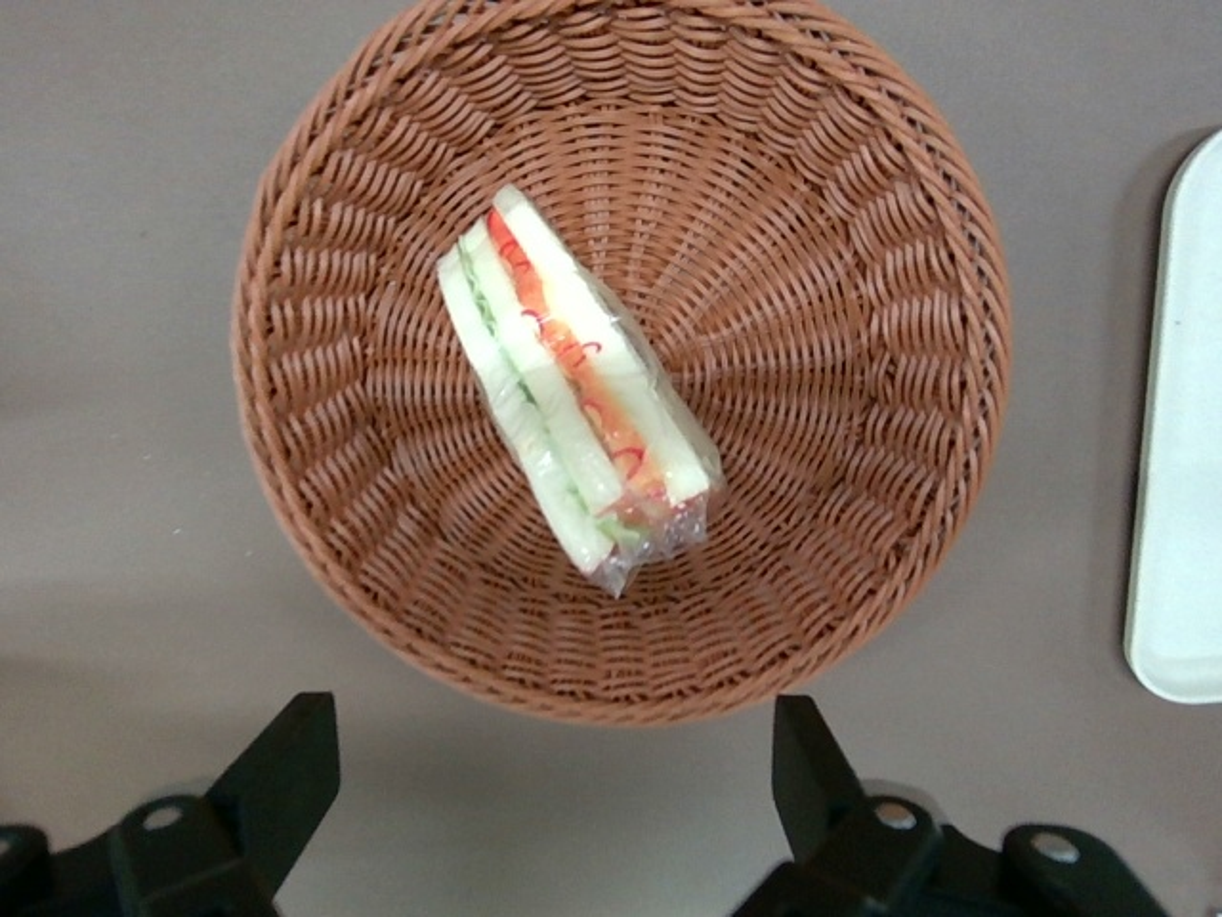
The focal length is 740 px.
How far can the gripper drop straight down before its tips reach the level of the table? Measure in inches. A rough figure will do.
7
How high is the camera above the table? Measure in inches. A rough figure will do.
13
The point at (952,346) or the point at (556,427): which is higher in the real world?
point at (556,427)
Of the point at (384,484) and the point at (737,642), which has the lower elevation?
point at (384,484)
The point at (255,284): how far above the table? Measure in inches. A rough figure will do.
2
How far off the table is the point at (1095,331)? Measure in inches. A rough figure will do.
0
